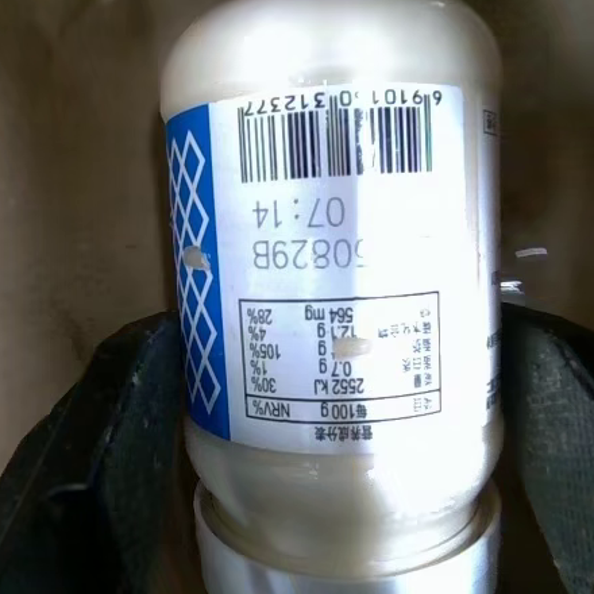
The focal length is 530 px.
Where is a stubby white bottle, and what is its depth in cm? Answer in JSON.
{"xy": [331, 104], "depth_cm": 7.1}
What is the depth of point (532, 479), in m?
0.080
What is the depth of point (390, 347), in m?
0.073
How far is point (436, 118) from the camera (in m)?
0.073
